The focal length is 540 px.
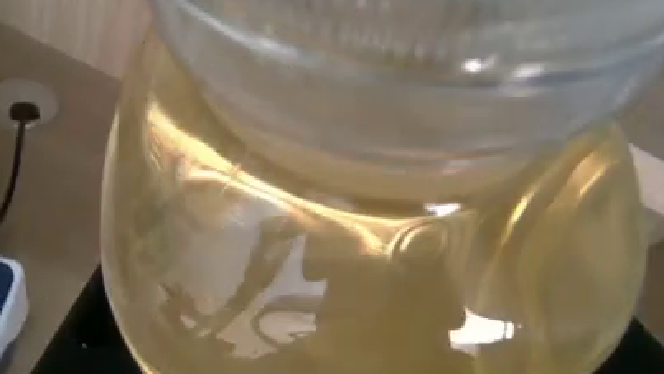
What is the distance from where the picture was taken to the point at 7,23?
19.72 inches

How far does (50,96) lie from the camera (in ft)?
1.53

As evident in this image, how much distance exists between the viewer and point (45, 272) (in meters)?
0.36

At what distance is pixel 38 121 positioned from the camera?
444mm

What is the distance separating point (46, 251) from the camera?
0.37 metres

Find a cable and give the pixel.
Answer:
(15, 170)

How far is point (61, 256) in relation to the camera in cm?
37.7

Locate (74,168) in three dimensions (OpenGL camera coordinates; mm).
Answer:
(-217, 16, -429)

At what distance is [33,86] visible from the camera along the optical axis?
18.32 inches

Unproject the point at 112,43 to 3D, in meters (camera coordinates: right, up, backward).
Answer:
(-0.210, 0.138, -0.495)

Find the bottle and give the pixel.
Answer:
(376, 257)

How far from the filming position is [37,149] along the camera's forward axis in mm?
426
